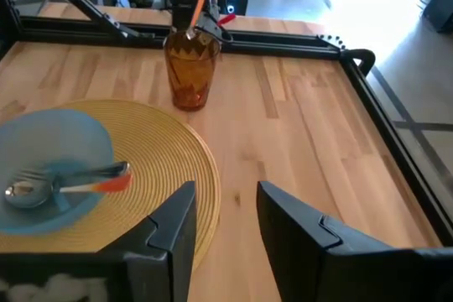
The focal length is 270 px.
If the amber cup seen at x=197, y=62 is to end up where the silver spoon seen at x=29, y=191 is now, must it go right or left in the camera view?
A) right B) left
B)
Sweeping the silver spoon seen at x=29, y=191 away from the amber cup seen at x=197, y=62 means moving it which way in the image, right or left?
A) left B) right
A)
